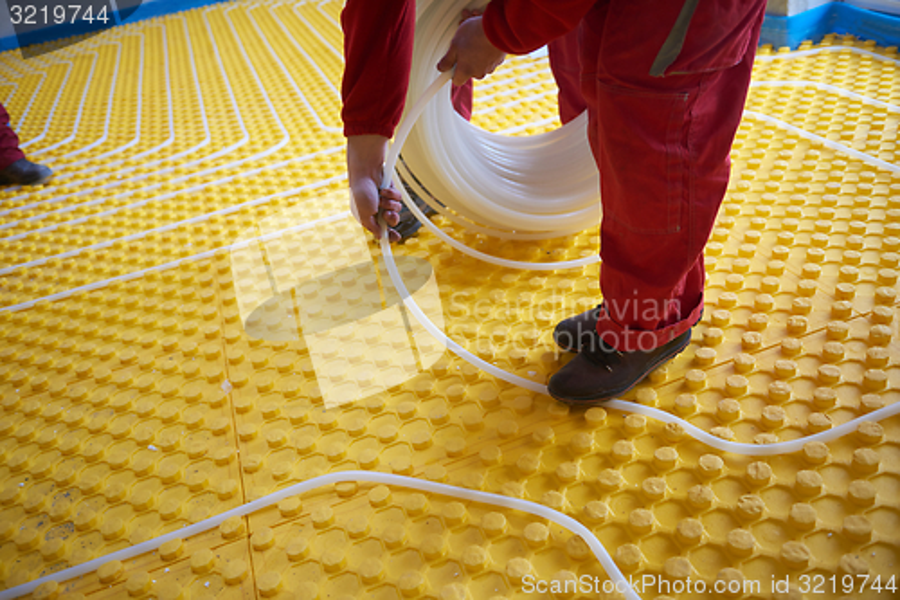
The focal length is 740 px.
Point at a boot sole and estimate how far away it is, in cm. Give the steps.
Pixel: (625, 388)
Edges: (562, 402), (690, 343)
Size in the image = sqrt((690 - 562)**2 + (402 - 343)**2) = 141 px
Real size ~ 27.0 cm
Distance from the camera = focal length * real size / size in the image = 740 * 27.0 / 141 = 141.7 cm
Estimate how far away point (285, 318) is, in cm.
176.9
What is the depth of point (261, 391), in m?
1.581
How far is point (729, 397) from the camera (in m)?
1.400
